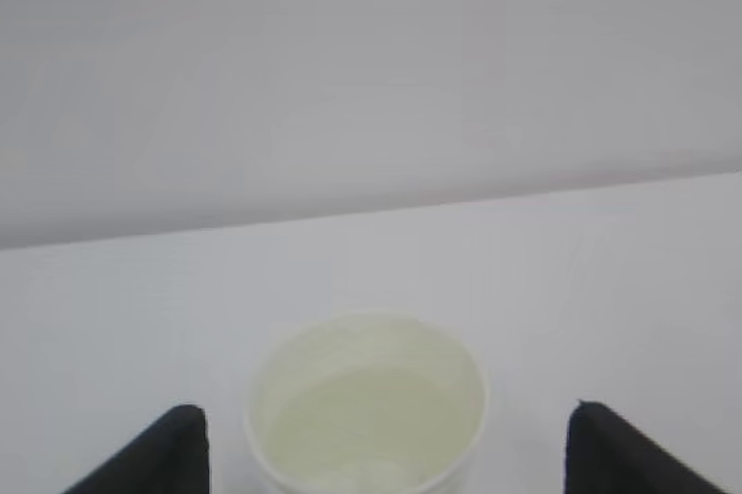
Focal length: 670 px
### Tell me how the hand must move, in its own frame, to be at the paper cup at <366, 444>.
6 millimeters left / 68 millimeters down / 99 millimeters forward

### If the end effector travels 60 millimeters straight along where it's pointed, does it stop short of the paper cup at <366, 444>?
yes

